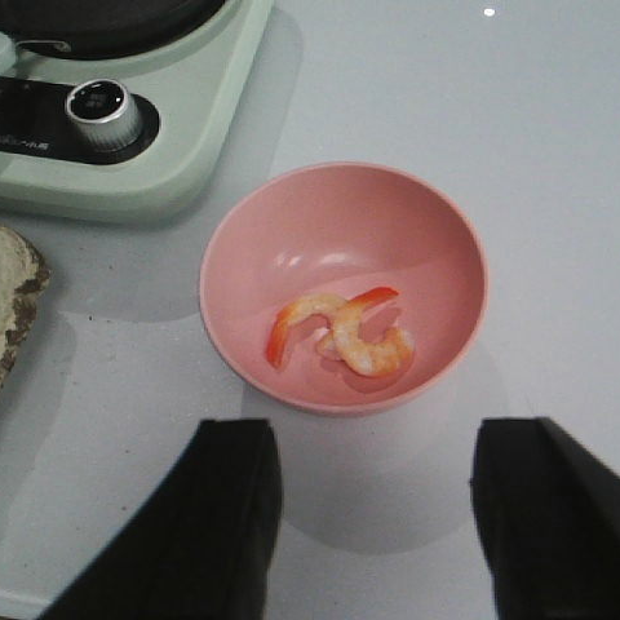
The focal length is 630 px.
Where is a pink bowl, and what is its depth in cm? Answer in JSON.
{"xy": [344, 229], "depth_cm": 34.2}
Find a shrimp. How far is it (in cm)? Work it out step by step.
Location: (323, 304)
Opposite edges: (266, 350), (331, 293)
Size in pixels = √((331 − 266)² + (350 − 293)²) = 86 px
True size ≈ 4.6 cm
Distance = focal length × true size / size in pixels = 630 × 4.6 / 86 = 33.7 cm
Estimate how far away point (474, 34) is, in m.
0.460
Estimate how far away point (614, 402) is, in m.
0.324
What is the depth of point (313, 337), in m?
0.332
